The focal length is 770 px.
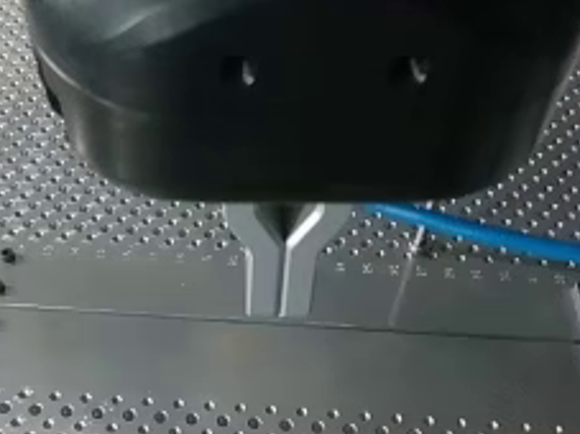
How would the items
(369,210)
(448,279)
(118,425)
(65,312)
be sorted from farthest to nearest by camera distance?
(369,210)
(448,279)
(65,312)
(118,425)

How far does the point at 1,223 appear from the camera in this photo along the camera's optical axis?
0.582 meters

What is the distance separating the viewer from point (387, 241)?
601mm

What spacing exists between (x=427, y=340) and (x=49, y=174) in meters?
0.325

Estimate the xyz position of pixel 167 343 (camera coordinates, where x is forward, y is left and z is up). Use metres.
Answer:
(0.519, 0.083, -0.086)

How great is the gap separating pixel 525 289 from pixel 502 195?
9.8 centimetres

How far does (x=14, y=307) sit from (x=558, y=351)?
1.236 ft

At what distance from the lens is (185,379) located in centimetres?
50.1

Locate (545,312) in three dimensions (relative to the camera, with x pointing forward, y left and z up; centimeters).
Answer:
(56.7, -18.0, -6.8)

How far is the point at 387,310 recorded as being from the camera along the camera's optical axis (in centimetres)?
55.6

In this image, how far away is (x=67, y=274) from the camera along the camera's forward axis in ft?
1.813

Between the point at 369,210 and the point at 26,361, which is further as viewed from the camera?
the point at 369,210

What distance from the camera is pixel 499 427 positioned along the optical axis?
0.499 meters

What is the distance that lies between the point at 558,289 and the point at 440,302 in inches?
3.46

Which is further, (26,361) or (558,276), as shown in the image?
(558,276)

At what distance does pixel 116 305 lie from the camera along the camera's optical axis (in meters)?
0.538

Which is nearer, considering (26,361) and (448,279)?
(26,361)

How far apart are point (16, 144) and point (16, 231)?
0.102 metres

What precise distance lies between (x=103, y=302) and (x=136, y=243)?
0.060m

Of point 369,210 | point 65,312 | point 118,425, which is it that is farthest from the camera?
point 369,210

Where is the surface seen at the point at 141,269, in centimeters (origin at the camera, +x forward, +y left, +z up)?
(56.3, 10.9, -3.8)

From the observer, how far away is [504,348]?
0.541 metres

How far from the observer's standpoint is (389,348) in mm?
533
